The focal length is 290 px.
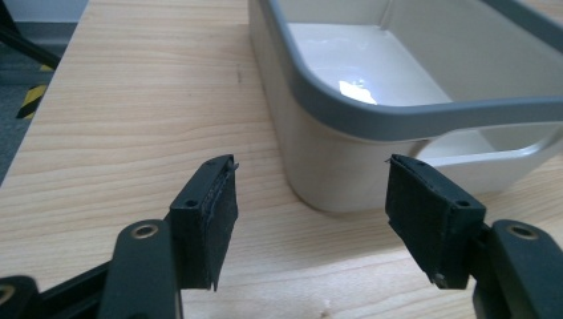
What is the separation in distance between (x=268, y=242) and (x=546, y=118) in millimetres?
150

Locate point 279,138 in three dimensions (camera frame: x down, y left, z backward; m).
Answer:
(-0.015, 0.002, -0.206)

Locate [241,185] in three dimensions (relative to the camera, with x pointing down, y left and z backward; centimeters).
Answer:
(1.7, 2.6, -18.7)

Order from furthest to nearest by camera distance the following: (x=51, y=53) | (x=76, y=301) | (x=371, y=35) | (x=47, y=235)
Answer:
(x=51, y=53) > (x=371, y=35) > (x=47, y=235) > (x=76, y=301)

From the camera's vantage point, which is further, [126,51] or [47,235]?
[126,51]

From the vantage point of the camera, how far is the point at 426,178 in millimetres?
82

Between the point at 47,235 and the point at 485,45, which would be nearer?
the point at 47,235

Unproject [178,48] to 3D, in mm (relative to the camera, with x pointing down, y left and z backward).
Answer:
(-109, 101, -281)

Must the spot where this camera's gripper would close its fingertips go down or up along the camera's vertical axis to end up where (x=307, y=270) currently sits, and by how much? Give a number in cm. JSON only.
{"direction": "down", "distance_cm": 5.3}

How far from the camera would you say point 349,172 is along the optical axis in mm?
145

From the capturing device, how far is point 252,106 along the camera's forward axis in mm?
238

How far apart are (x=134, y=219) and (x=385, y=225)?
0.150 m

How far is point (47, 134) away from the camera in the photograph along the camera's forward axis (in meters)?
0.195

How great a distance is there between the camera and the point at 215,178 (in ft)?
0.273

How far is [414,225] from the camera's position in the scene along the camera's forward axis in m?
0.084

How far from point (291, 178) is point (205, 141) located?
0.230 feet

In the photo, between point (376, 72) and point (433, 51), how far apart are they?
0.061 meters

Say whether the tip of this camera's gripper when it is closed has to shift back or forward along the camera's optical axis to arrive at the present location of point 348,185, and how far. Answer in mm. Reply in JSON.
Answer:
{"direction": "forward", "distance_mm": 42}

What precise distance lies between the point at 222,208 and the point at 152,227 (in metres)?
0.021

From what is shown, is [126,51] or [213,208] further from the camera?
[126,51]

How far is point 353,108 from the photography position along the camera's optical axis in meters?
0.108

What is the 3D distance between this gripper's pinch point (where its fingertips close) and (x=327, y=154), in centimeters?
3.0

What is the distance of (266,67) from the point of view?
22.5 centimetres

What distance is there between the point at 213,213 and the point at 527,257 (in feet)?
0.226

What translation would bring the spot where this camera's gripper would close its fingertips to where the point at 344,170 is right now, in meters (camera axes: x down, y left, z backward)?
(-0.002, -0.022, -0.031)

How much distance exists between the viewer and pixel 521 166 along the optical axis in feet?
0.571

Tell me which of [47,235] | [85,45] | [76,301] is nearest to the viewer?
[76,301]
